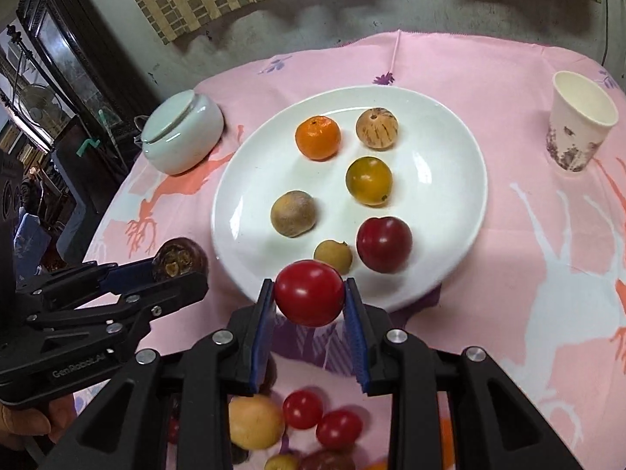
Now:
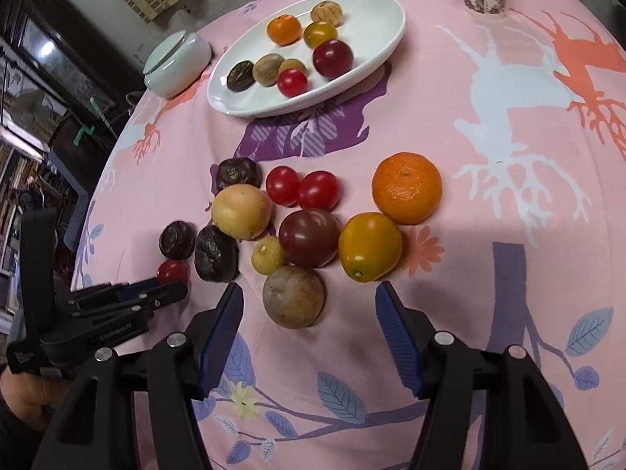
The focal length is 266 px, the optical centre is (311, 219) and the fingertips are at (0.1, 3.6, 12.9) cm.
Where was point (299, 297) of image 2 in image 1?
out of view
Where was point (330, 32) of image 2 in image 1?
[383, 178]
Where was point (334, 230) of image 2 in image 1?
out of view
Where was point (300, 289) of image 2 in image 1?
out of view
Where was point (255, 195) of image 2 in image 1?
[271, 420]
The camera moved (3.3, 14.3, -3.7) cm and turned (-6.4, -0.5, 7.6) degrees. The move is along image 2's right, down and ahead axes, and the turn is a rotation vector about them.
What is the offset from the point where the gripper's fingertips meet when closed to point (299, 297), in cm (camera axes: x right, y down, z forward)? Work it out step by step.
Same point in image 1: out of view, so can't triangulate
Estimated depth ≈ 15.3 cm
Right of the camera = (x - centre x) * depth / focal length = (299 - 311) * 15.3 / 266 = -0.7 cm
Down from the camera = (y - centre y) * depth / focal length = (297 - 219) * 15.3 / 266 = 4.5 cm
From the fingertips = (right, down, depth) - fingertips = (-0.7, 4.5, 15.3) - (0.1, 3.6, 12.9) = (-0.8, 0.9, 2.4) cm
Between the fingers? no
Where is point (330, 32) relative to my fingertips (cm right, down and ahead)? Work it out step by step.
Same point in image 1: (383, 178)
Lens distortion: too large to triangulate
Estimated depth ≈ 23.4 cm
Right of the camera ≈ 2.1 cm
Down from the camera ≈ -20.1 cm
From the fingertips = (right, down, depth) - fingertips = (2.1, -20.1, 23.4) - (0.1, 3.6, 12.9) = (2.0, -23.7, 10.5) cm
Between the fingers? no
